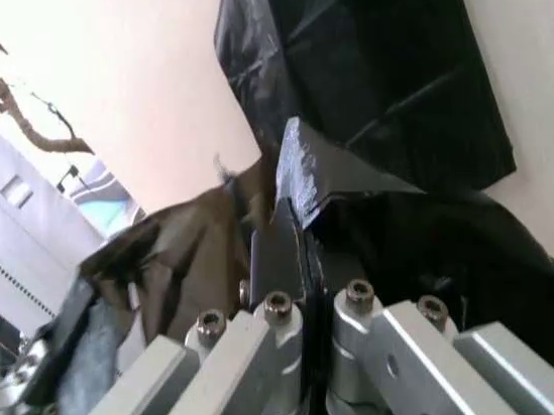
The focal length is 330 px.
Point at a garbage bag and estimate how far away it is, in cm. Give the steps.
Position in the image: (365, 53)
Endpoints: (227, 79), (487, 79)
Size in pixels = 487 − 227 = 260 px
Real size ≈ 32.4 cm
Distance from the camera = focal length × real size / size in pixels = 330 × 32.4 / 260 = 41.1 cm
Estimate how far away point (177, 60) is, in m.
0.535
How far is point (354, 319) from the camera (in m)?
0.088
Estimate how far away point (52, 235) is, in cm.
121.8
